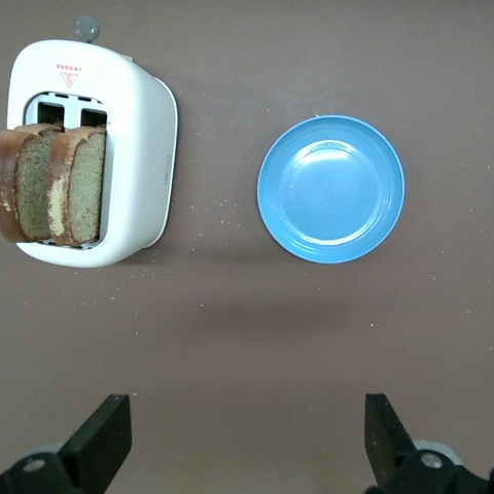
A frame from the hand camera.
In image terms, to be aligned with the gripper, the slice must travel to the right.
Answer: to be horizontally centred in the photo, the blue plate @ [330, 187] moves left.
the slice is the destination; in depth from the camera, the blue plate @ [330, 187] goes closer
